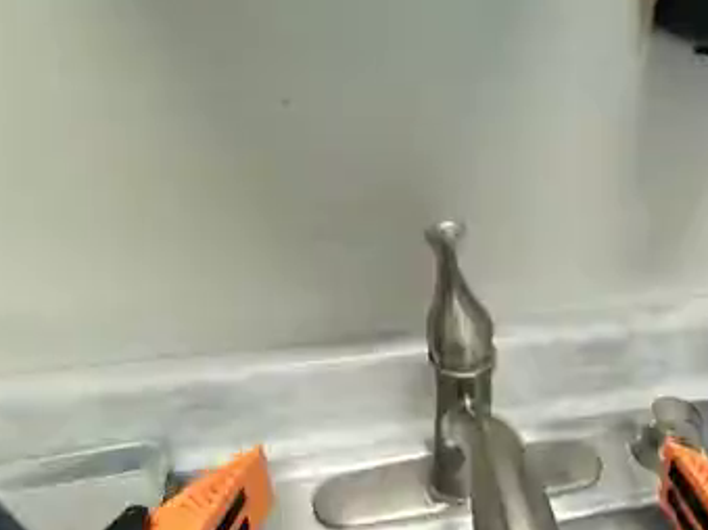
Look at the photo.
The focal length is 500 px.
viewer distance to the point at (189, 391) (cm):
46.5
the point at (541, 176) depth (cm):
38.7
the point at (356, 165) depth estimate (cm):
38.5
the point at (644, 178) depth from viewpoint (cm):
38.7
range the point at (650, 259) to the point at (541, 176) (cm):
14.9
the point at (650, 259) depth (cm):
43.0
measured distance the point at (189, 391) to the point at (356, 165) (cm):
24.7
